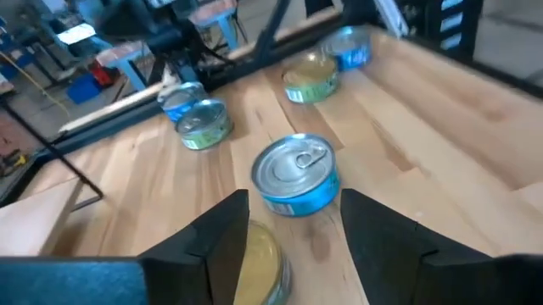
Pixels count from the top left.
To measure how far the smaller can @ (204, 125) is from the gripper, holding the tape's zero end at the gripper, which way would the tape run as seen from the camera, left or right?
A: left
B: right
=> A: left
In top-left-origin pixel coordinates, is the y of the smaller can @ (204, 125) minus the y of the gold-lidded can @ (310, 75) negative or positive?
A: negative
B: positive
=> B: positive
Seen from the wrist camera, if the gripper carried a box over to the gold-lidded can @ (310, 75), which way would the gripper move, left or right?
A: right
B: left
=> A: right
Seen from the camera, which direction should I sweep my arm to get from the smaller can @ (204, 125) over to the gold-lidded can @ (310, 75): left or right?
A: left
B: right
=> B: right
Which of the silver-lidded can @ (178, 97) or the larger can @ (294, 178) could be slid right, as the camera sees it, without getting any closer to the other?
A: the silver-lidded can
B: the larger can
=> B: the larger can
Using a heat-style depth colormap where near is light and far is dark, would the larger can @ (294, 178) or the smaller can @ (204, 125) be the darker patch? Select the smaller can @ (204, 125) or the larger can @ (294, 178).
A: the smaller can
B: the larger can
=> A: the smaller can
